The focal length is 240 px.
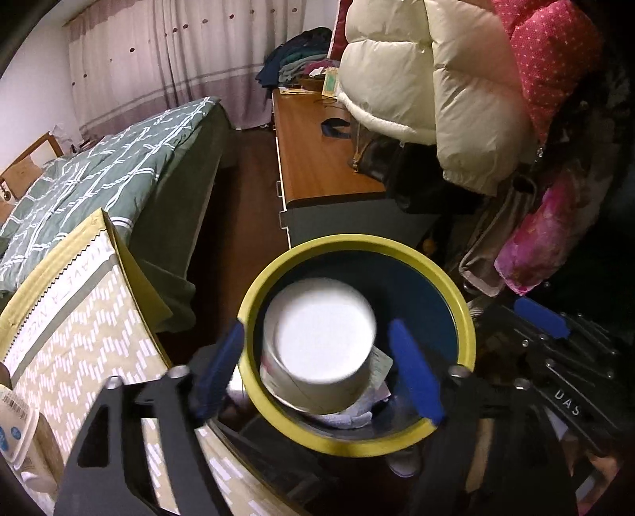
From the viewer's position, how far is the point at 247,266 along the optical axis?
47.61 inches

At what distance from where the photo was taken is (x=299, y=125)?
2.975 ft

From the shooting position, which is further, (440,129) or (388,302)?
(388,302)

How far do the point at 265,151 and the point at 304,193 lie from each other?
5.873 ft

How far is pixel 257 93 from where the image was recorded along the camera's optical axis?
212.4cm

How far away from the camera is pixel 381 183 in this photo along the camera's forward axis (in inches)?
23.03

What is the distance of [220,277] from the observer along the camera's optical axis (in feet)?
3.805

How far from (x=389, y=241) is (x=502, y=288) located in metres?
0.176

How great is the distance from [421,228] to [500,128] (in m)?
0.507

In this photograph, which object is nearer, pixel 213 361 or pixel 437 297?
pixel 213 361

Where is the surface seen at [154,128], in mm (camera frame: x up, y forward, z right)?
(865, 1145, -1038)

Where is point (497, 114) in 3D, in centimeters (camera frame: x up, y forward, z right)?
(13.9, 14.9, 17.1)

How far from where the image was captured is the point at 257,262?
4.024 feet

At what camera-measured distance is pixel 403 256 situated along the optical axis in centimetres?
27.3

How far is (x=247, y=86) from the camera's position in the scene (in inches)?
80.48

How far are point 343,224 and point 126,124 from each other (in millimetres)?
3086

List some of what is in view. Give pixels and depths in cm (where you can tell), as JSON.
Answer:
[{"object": "cream puffer jacket", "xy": [416, 79], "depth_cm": 19.3}, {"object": "bench", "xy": [78, 317]}, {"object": "white paper cup", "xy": [318, 344]}, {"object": "waste bin", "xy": [278, 286]}, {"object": "green quilted bed", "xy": [100, 174]}, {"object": "wooden dresser", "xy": [318, 158], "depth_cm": 68.2}]

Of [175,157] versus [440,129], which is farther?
[175,157]
